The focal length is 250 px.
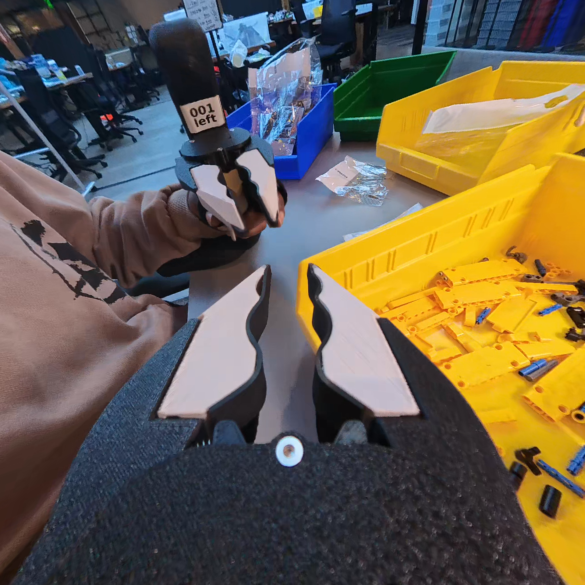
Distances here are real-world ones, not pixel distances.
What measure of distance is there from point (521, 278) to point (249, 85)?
674mm

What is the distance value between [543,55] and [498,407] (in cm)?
518.1

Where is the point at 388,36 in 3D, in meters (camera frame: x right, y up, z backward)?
(1.916, 5.111, -4.893)

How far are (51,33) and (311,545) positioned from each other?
7.07 m

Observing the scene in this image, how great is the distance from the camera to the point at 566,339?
0.713 feet

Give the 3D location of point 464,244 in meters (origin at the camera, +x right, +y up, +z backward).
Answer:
(0.183, 0.051, -0.261)

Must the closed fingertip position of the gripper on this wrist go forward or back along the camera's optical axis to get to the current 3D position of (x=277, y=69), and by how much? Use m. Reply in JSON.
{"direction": "forward", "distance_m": 0.398}

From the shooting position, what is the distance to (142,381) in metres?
0.07

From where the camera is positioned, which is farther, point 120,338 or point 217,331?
point 120,338

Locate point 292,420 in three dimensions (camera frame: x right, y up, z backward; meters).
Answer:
(0.000, -0.114, -0.218)

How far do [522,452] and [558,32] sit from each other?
548.8cm

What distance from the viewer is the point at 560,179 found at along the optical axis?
239mm

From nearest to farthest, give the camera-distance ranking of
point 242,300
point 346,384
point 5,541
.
point 346,384, point 242,300, point 5,541

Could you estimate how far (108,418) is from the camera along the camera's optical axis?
61 mm

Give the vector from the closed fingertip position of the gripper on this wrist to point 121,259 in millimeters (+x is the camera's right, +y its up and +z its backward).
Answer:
(-266, 37, -229)

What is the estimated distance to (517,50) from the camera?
3.46 m

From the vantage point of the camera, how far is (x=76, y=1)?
4550 mm

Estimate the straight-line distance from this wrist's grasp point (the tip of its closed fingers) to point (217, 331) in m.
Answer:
0.08

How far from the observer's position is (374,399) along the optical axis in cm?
6.6

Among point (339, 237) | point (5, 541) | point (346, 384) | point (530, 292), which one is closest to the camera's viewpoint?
point (346, 384)

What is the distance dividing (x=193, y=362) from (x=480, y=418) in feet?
0.71

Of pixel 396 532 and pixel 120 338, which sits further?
pixel 120 338

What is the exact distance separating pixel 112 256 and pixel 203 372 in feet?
1.31

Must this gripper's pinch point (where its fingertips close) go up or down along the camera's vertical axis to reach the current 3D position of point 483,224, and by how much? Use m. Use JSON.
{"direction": "up", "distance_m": 0.056}

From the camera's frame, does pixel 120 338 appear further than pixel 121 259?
No

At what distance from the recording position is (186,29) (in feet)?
0.63

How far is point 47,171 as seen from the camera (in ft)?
10.04
